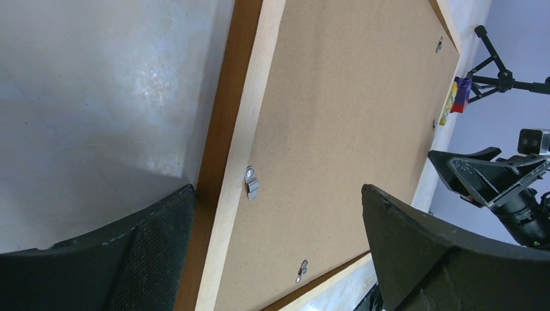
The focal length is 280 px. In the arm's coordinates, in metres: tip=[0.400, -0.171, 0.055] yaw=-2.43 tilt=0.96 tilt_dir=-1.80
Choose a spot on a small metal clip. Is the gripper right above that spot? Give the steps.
Small metal clip: pixel (253, 184)
Where the gripper would land: (246, 177)
Error right in the image ≈ 0.006 m
Error up in the image ≈ -0.007 m
Image right, in the arm's axes = (cos(yaw), sin(yaw)) = (cos(-2.43), sin(-2.43)) = (-0.757, -0.653)
Image up, in the arm's axes = (-sin(yaw), cos(yaw)) = (0.653, -0.757)
Move = error right × image right + error up × image up = 0.006 × (-0.757, -0.653) + (-0.007) × (0.653, -0.757) = (-0.009, 0.001) m
Goal = tip + move = (0.400, -0.171) + (-0.009, 0.001) = (0.391, -0.170) m
Length of the move = √((-0.009)² + 0.001²) = 0.009 m
Lined up (within 0.02 m)? 0.009 < 0.02, so yes
